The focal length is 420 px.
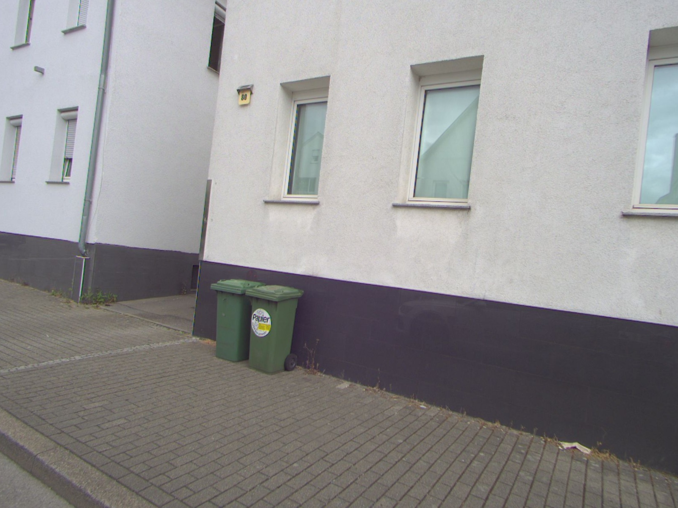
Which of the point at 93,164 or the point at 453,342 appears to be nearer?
the point at 453,342

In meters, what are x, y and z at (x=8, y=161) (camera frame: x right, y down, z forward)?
(-7.59, -2.05, 9.88)

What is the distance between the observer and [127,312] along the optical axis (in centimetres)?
733

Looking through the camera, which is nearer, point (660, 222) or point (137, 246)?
point (660, 222)

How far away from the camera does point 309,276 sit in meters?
5.05

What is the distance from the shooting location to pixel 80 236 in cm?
758

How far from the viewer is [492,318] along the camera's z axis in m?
3.88

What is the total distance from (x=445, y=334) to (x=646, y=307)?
5.49 feet

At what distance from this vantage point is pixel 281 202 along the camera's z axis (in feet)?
17.4

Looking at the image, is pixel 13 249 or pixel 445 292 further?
pixel 13 249

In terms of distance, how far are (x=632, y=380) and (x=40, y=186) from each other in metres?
10.3

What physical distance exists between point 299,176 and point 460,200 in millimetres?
2444

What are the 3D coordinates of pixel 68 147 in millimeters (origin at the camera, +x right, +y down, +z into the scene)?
(-5482, -2084, 8686)

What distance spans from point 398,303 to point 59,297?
6858 millimetres

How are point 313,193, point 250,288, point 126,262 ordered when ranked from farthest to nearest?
1. point 126,262
2. point 313,193
3. point 250,288

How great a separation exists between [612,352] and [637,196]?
4.36 ft

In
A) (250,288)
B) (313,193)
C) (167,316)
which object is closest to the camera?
(250,288)

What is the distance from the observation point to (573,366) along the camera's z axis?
352 centimetres

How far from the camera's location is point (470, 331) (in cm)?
400

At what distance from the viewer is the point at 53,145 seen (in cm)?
864

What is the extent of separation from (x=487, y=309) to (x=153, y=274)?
704 centimetres

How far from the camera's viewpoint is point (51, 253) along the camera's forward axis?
8.35m

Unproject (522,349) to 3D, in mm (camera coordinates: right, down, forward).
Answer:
(1671, 838, 3738)
